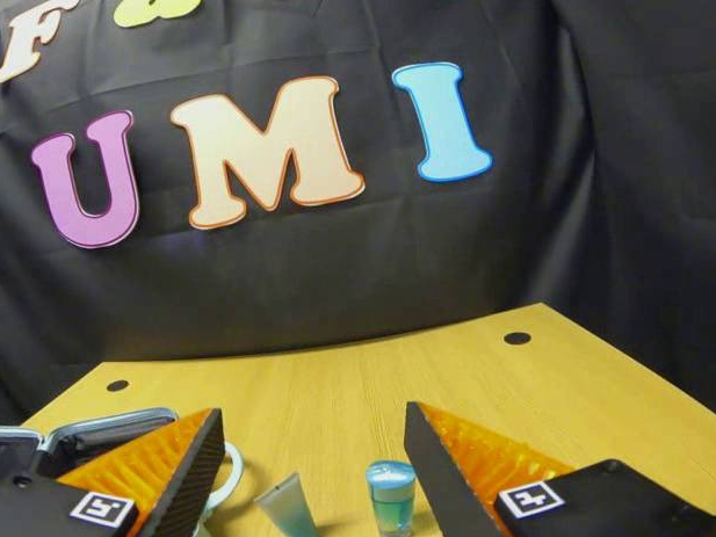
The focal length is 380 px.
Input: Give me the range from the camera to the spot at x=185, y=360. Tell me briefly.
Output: Estimated at 31.9 inches.
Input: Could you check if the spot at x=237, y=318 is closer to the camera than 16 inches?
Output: No
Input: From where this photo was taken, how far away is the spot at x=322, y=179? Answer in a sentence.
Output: Its depth is about 29.6 inches.
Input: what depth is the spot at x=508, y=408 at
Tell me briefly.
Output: Estimated at 19.7 inches.
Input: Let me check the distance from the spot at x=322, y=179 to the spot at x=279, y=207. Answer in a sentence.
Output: I'd say 4.4 inches.
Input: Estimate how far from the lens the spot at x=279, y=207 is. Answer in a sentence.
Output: That's 29.5 inches.
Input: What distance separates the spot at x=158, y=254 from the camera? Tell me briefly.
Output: Roughly 28.9 inches.
